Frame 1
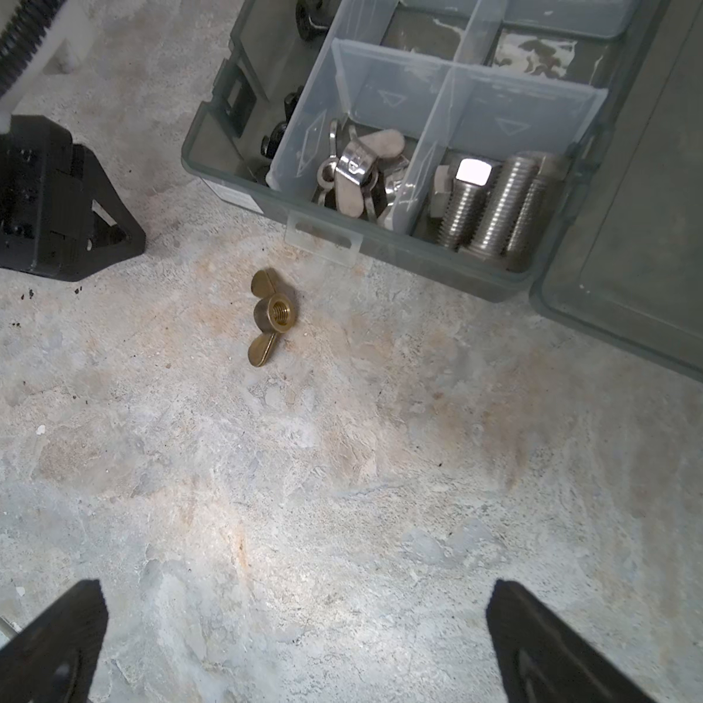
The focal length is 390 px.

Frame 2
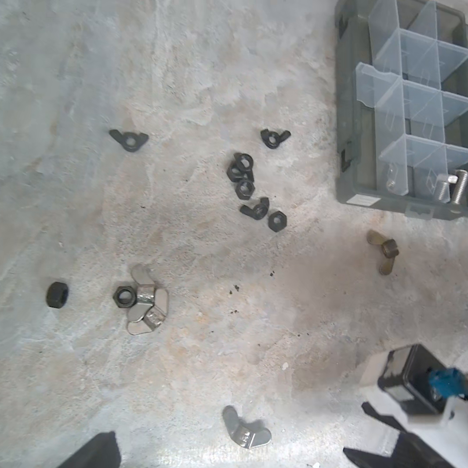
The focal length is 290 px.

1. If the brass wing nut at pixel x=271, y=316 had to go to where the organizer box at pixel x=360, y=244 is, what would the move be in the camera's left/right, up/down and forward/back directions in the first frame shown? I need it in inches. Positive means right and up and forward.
1.9, 1.2, -1.4
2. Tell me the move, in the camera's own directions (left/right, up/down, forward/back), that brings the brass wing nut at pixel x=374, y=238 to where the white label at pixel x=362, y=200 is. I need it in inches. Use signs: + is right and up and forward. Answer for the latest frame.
-0.8, 1.8, -0.6
